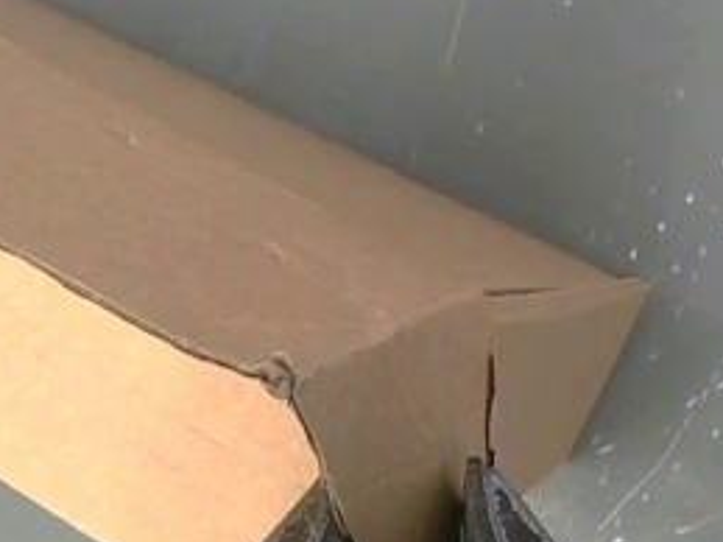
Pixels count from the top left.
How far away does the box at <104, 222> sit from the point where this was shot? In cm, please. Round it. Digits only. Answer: 16
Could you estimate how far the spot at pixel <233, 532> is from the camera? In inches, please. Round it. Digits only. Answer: 6
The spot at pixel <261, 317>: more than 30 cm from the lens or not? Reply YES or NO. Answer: NO
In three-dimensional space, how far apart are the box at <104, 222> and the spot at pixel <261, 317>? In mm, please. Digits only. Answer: 34
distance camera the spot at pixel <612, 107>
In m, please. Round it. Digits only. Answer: 0.34
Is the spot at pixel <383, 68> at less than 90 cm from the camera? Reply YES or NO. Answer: YES
